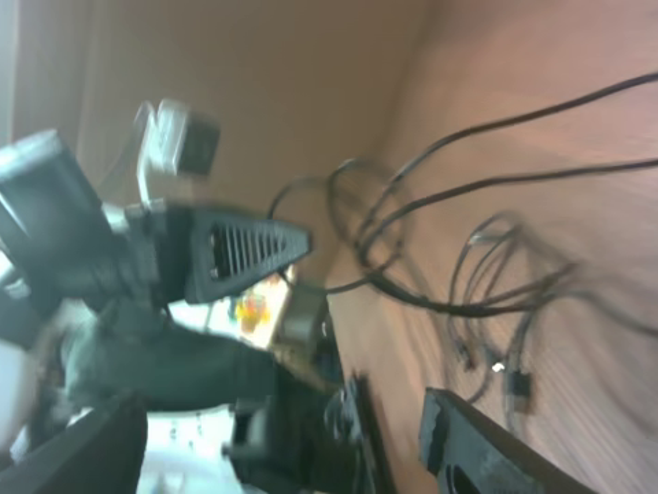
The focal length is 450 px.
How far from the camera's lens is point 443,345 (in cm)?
45.5

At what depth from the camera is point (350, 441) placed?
1.738 feet

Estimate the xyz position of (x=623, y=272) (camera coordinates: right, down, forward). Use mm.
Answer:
(177, 15, 282)

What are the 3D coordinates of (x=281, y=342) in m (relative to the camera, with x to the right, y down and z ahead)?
(-0.272, 0.542, 2.520)

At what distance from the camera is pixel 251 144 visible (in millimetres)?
888

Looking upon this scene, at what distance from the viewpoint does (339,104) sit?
866 mm

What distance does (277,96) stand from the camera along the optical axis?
0.856 m

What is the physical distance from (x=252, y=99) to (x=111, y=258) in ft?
2.050

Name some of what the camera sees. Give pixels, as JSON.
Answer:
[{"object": "cables", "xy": [459, 294]}]

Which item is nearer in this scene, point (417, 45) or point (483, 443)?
point (483, 443)

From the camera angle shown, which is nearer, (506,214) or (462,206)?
(506,214)

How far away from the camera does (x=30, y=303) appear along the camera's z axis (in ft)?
1.042

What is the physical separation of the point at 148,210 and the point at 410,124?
55.3 cm

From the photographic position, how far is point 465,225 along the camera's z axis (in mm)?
477

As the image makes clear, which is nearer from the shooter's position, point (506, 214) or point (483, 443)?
point (483, 443)

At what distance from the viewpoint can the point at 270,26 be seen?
810mm

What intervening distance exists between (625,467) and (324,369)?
2.145 metres

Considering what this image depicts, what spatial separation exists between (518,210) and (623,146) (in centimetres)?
10.0
